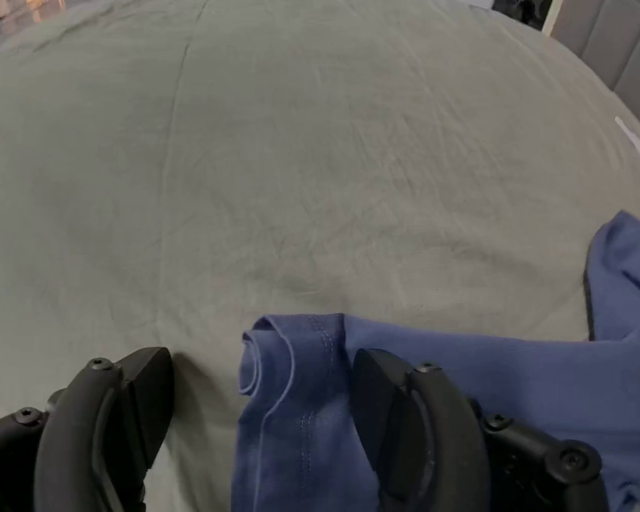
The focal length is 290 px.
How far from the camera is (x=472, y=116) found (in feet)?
0.673

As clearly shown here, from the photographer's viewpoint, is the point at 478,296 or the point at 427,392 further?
the point at 478,296

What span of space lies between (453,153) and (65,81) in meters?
0.342

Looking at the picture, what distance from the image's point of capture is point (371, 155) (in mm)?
160

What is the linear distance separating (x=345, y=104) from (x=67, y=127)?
8.04 inches

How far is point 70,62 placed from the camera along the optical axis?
0.182 meters

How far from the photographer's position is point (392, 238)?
5.32 inches

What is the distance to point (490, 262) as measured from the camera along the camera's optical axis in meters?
0.139

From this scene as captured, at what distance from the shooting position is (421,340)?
11.5 centimetres

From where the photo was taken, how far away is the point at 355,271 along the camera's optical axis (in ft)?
0.409

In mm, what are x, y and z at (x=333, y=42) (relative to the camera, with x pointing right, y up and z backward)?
(23, 207, -234)

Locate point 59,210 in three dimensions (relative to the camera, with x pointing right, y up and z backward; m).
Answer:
(-0.138, 0.021, -0.111)

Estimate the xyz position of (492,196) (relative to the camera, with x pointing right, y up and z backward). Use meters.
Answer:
(0.110, 0.034, -0.162)

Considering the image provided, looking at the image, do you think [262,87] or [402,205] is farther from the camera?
[262,87]

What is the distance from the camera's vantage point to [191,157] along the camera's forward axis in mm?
140

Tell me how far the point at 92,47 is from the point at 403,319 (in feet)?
1.314

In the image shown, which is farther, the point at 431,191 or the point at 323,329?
the point at 431,191

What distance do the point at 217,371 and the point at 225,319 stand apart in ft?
0.066

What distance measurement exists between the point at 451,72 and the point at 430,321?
0.859ft

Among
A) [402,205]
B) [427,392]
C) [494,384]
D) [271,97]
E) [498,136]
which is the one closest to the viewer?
[427,392]

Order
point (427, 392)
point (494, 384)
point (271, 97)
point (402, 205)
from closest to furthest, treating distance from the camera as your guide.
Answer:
point (427, 392) < point (494, 384) < point (402, 205) < point (271, 97)

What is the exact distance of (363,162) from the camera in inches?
6.12

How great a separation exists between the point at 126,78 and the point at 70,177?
11.6 centimetres
